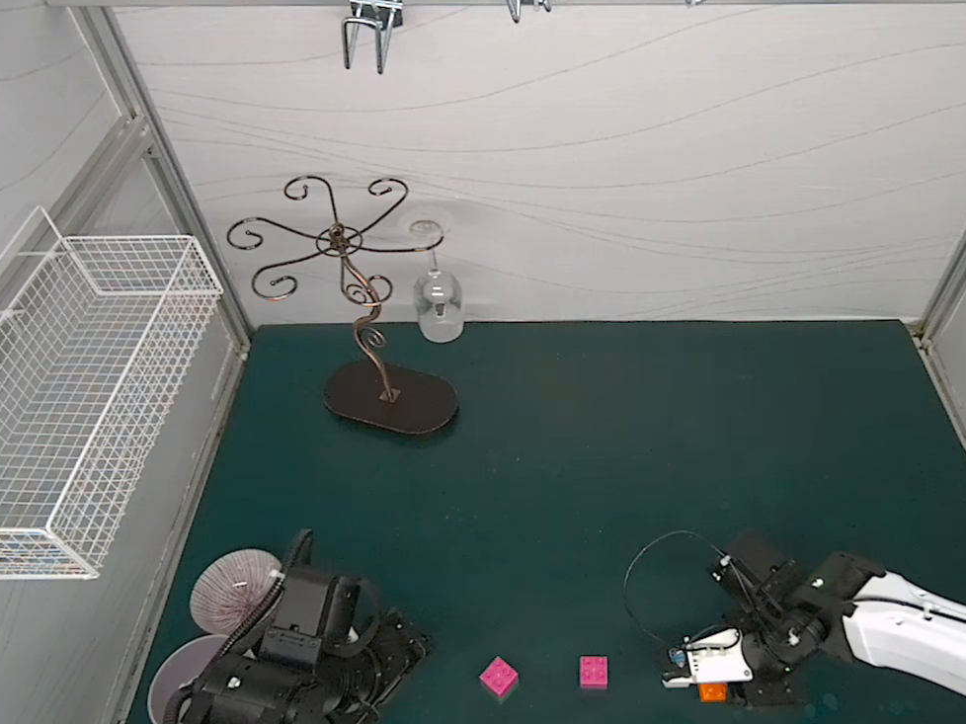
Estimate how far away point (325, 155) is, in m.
1.044
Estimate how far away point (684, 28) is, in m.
0.879
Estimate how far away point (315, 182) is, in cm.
95.6
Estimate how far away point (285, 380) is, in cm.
115.7
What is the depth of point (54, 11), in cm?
80.1
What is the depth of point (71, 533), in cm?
57.5
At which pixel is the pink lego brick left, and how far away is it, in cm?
(500, 678), 82.8 cm
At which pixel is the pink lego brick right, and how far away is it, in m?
(593, 671), 0.851 m
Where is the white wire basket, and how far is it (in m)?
(19, 446), 0.692 m
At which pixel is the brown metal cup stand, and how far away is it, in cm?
(374, 394), 111.6 cm
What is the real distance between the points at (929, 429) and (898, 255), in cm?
28.3
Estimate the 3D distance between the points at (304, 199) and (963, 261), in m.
0.989
